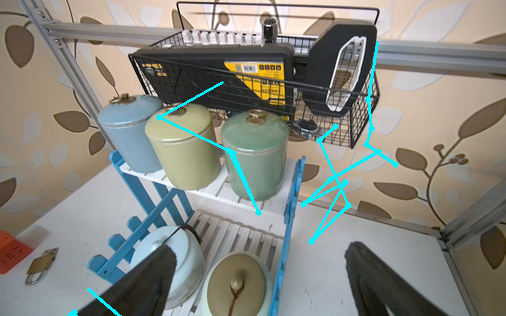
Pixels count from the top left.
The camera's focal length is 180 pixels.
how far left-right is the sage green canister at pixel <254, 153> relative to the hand Left by 0.4 cm
